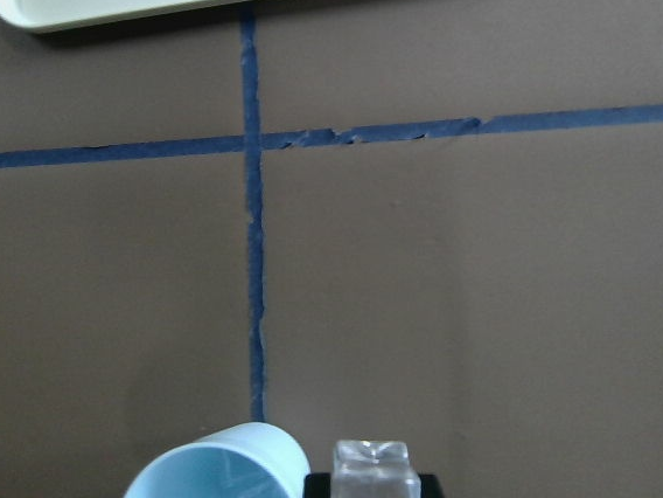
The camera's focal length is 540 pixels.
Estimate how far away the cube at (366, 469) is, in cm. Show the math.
True size: about 2.2 cm
Opposite edges: (333, 469), (413, 469)
Size in pixels = 413 - 333 = 80 px
Depth = focal length * true size / size in pixels = 540 * 2.2 / 80 = 14.8 cm
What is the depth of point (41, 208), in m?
0.326
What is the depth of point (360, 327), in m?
0.294
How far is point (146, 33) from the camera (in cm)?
33.4
